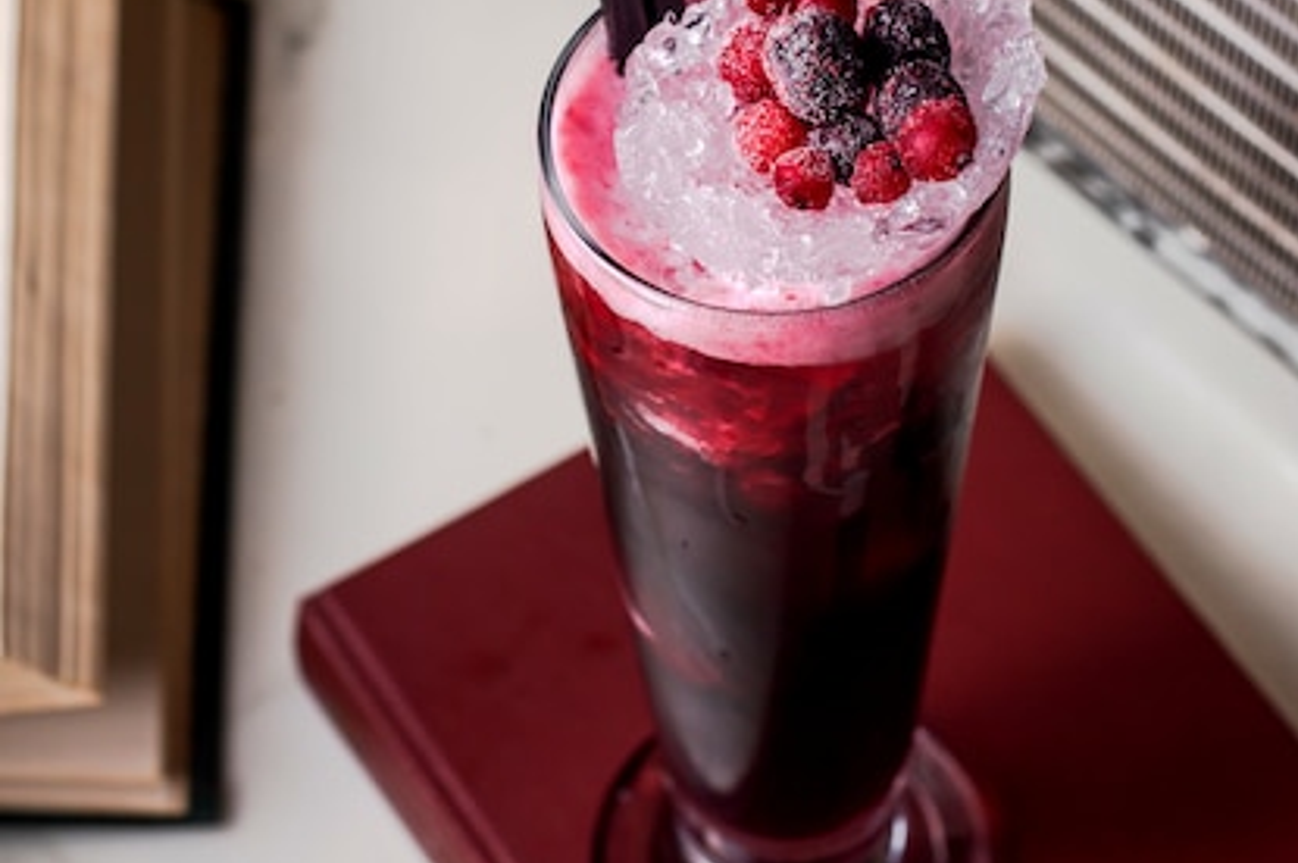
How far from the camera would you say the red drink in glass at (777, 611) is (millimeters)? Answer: About 765 mm
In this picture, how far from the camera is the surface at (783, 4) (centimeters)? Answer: About 69.7 cm
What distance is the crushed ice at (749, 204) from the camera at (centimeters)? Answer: About 69.1 cm
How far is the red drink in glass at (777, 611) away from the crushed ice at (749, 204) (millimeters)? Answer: About 101 mm
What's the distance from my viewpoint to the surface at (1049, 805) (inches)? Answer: About 34.1 in
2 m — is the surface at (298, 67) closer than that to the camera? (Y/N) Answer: Y
